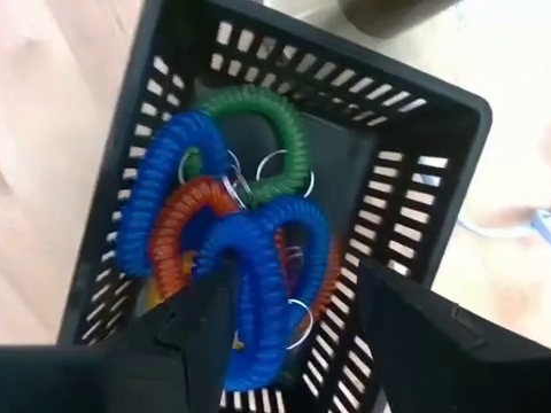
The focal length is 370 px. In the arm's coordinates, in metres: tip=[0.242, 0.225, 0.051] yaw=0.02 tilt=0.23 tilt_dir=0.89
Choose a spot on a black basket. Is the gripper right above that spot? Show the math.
Black basket: pixel (396, 125)
Where the gripper would land: (283, 236)
Error right in the picture ≈ 0.047 m
Error up in the picture ≈ 0.043 m
Picture right, in the arm's axes = (cos(yaw), sin(yaw)) = (cos(0.02), sin(0.02)) = (1.000, 0.020)
Picture up, in the arm's axes = (-sin(yaw), cos(yaw)) = (-0.020, 1.000)
Move = error right × picture right + error up × picture up = 0.047 × (1.000, 0.020) + 0.043 × (-0.020, 1.000) = (0.046, 0.044) m
New position = tip + move = (0.242, 0.225) + (0.046, 0.044) = (0.288, 0.269) m
Distance to move = √(0.046² + 0.044²) = 0.064 m
Lined up (within 0.02 m)? 0.064 ≥ 0.02, so no
